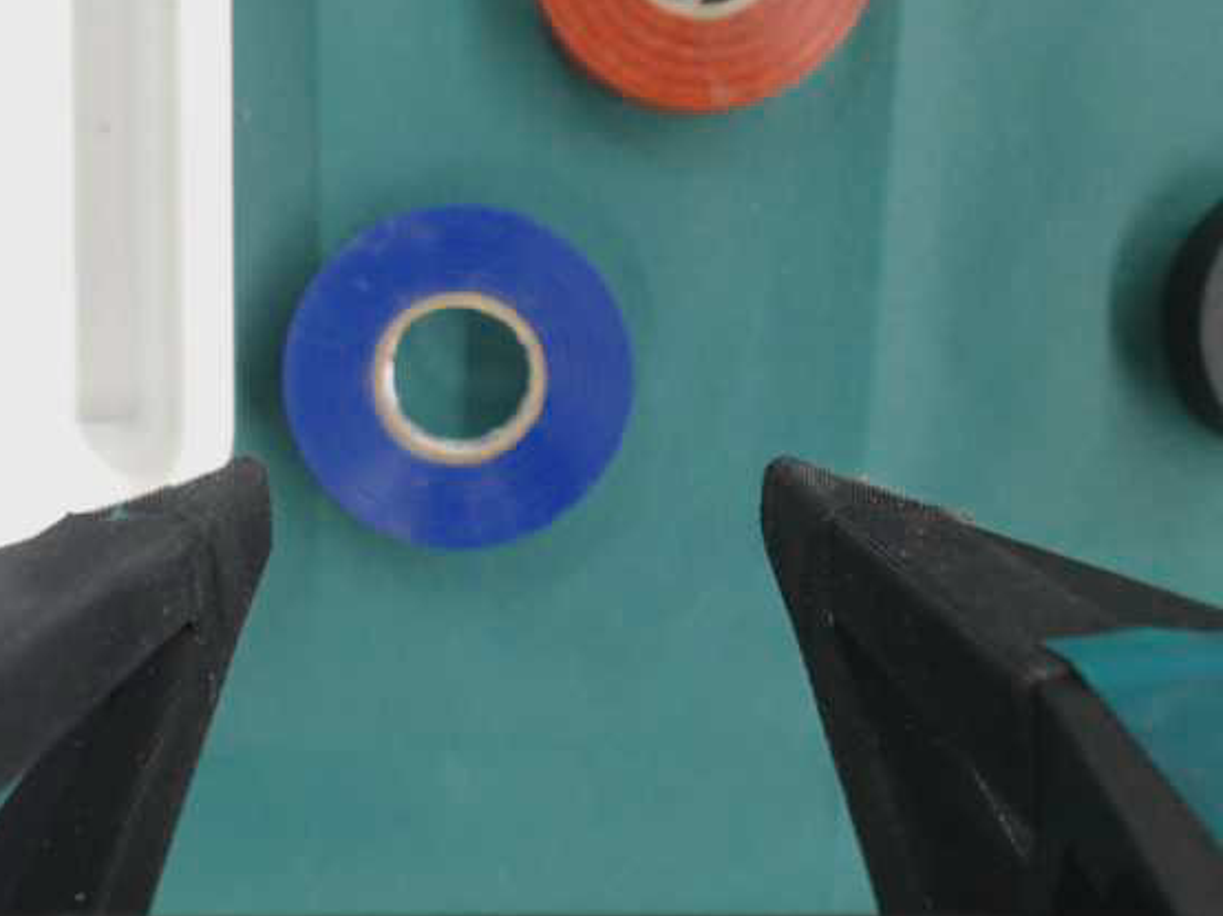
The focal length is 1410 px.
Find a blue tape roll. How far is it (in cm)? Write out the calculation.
Pixel: (435, 493)
Edge pixels: (283, 378), (630, 378)
Apparent span = 630 − 283 = 347 px
Real span ≈ 7.4 cm
Distance from the camera = focal length × real span / apparent span = 1410 × 7.4 / 347 = 30.1 cm
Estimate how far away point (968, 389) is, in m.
0.323
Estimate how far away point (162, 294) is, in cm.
30.5
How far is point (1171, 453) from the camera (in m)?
0.326
